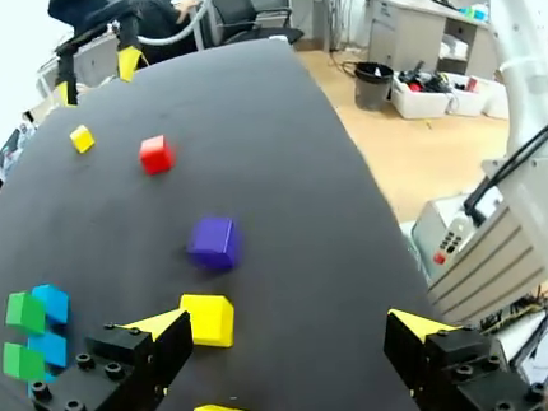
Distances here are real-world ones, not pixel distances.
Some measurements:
Input: How distant is the spot at (418, 5) from the spot at (154, 216)? Tell me briefly.
Output: Looks like 1898 mm.
Input: The purple cube seen at (213, 241) and the spot at (365, 127): which of them is farther from the lens? Tell me briefly.
Output: The spot at (365, 127) is the more distant one.
Input: If you measured straight from the spot at (61, 255) to the purple cube seen at (213, 241) with a ruler, what would you get? Tell me briefly.
Output: approx 208 mm
Input: Quick one: the spot at (418, 5) nearer the lens than the spot at (154, 216)? (Y/N)
Output: N
Input: What distance separates the spot at (461, 322) from the camera? Tell me briefly.
Output: Its depth is about 459 mm.
